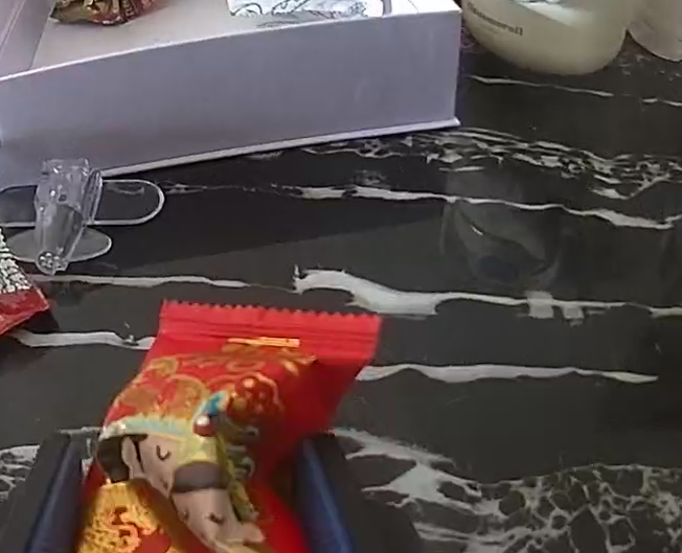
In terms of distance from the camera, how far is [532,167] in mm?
279

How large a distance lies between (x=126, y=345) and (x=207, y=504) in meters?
0.127

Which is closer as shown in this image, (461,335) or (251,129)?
(461,335)

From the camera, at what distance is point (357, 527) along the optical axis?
92mm

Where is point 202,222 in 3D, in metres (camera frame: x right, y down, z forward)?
(-0.055, -0.022, 0.253)

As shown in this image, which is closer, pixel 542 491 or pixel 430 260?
pixel 542 491

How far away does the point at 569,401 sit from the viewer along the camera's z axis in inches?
7.83

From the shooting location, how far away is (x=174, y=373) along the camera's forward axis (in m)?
0.120

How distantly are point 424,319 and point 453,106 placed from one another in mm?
119

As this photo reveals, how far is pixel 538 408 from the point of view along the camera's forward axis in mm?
197

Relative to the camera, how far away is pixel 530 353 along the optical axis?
0.211 m

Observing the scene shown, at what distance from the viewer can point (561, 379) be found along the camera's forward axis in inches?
8.06

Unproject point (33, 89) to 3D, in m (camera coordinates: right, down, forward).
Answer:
(-0.122, -0.078, 0.232)

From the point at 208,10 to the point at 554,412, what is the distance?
0.319m

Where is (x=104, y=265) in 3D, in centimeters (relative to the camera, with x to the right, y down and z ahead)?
(-9.1, -0.5, 23.6)

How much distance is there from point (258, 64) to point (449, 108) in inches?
3.66

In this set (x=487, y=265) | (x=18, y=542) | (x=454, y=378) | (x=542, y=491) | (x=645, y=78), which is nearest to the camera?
(x=18, y=542)

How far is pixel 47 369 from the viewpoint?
202 mm

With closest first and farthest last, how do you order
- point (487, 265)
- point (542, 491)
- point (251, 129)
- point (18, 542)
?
point (18, 542) < point (542, 491) < point (487, 265) < point (251, 129)

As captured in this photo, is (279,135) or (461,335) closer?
(461,335)

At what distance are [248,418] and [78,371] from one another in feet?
0.388

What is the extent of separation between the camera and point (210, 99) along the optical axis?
0.259m

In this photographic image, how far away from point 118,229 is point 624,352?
0.658 ft
